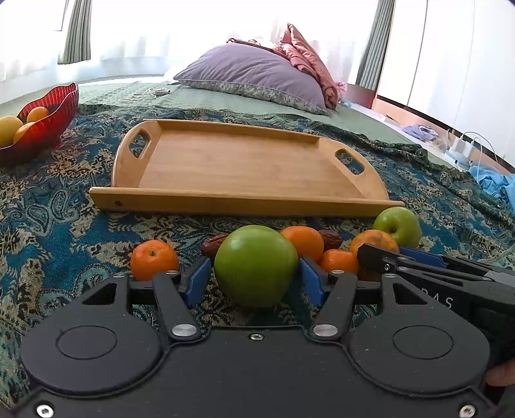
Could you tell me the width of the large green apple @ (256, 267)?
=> around 2.0in
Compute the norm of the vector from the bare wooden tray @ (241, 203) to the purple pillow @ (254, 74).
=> around 33.4in
